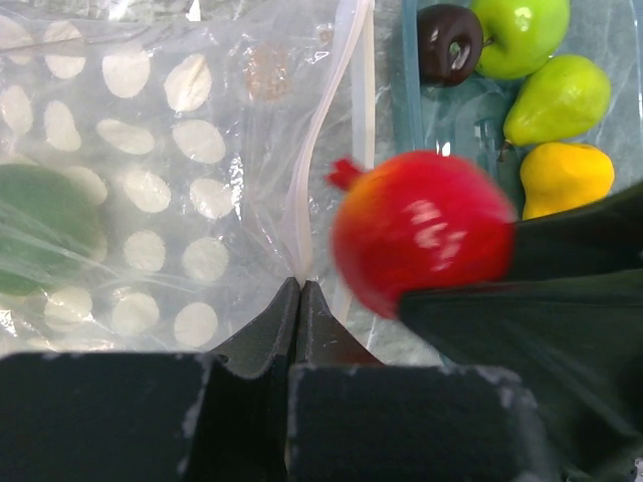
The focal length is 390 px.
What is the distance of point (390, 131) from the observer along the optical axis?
34.2 centimetres

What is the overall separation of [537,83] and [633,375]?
0.998 feet

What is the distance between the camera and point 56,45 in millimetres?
253

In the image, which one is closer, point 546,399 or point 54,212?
point 546,399

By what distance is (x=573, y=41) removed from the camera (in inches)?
16.13

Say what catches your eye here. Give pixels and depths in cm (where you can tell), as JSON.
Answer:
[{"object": "green fruit", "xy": [40, 236], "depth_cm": 25.7}, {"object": "green pear", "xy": [558, 97], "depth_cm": 33.3}, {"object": "clear zip-top bag", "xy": [151, 181]}, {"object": "dark brown ball", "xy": [449, 42], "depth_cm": 28.6}, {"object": "yellow fruit", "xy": [565, 176], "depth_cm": 34.1}, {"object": "teal tray", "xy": [410, 70]}]

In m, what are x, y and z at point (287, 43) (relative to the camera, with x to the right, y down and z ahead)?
(-0.025, -0.157, 0.306)

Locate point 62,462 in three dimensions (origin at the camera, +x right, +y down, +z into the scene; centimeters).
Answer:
(-1.9, 1.6, 2.8)

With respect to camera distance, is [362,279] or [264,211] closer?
[362,279]

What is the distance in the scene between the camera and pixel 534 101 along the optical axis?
34.3 cm

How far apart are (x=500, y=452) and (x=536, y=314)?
0.11m

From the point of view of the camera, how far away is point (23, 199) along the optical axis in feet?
0.83

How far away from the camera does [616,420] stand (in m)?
0.12

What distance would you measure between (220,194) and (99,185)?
0.08m

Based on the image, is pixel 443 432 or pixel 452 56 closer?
pixel 443 432

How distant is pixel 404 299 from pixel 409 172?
50mm

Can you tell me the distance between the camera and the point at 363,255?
0.526 ft

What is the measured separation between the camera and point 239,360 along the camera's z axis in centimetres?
7.5
